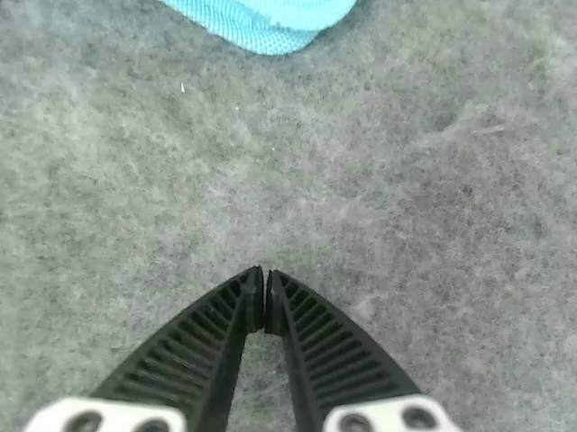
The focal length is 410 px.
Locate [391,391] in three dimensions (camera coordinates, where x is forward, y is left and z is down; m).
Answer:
(0.081, -0.019, 0.035)

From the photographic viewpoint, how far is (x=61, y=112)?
13.0 centimetres

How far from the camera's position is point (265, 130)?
139 mm

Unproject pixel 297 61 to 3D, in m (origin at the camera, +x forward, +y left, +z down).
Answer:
(0.142, 0.000, -0.054)

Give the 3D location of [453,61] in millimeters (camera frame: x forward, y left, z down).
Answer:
(151, -58, -57)

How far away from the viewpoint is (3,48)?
0.129 meters

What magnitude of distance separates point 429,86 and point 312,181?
0.185 ft

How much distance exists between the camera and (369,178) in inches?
5.63

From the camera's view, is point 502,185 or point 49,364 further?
point 502,185

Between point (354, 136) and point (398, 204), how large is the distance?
2.9 centimetres

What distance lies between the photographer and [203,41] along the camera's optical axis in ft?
0.454

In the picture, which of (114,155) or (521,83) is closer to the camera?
(114,155)

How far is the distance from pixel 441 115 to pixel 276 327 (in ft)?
0.314

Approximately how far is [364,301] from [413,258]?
0.91 inches

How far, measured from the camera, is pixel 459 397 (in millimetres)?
142

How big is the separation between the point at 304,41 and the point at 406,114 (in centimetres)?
4.4

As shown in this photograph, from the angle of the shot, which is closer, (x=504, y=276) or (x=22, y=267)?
(x=22, y=267)

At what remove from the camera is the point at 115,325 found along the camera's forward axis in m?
0.128

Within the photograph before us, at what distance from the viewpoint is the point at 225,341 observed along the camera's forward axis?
0.095 metres

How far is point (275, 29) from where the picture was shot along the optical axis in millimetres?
129

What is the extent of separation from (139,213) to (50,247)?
2.8 cm
